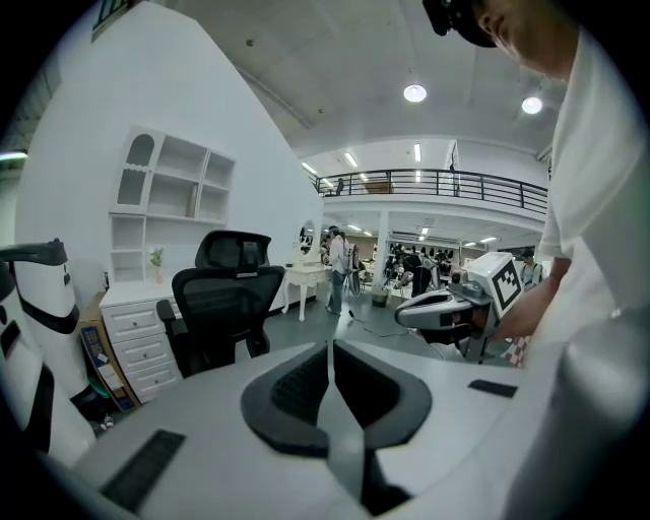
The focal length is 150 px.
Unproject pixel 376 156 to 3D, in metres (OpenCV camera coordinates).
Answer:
(2.263, -4.790, 6.036)

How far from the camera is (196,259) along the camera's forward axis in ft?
1.63

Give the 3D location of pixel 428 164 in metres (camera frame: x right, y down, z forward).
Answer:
(4.451, -4.293, 5.342)

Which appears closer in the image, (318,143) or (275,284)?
(275,284)

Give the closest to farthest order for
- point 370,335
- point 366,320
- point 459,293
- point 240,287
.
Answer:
point 459,293, point 240,287, point 370,335, point 366,320

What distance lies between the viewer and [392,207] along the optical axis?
4024 millimetres

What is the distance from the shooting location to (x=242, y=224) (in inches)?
59.23

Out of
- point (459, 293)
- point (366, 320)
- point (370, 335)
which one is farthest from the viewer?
point (366, 320)

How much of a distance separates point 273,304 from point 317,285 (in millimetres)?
1246

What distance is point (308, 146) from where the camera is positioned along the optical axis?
5663 mm

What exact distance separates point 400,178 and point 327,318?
4.53 metres

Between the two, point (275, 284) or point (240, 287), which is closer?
point (240, 287)

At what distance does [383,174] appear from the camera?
14.795ft

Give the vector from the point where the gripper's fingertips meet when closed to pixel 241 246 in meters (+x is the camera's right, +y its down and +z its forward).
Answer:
(-0.349, -0.114, 0.454)

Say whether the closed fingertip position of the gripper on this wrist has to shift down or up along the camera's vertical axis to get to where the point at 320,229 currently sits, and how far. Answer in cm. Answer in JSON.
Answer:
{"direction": "up", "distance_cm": 74.0}

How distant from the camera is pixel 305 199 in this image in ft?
8.34

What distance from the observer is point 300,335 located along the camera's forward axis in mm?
1856

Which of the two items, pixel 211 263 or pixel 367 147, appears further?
pixel 367 147

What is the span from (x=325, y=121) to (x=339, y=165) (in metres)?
2.53

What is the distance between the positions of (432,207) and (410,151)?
3550mm

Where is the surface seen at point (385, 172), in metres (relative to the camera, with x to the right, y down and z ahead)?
(1.844, -2.815, 4.253)

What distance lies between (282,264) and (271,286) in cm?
164.5

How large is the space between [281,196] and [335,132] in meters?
5.00

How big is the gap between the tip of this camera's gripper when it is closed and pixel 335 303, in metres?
2.62

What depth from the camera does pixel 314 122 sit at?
15.654 feet

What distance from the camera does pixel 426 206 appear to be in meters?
3.58

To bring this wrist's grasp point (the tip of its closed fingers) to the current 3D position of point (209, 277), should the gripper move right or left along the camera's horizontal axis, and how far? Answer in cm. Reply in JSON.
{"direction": "left", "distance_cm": 43.0}
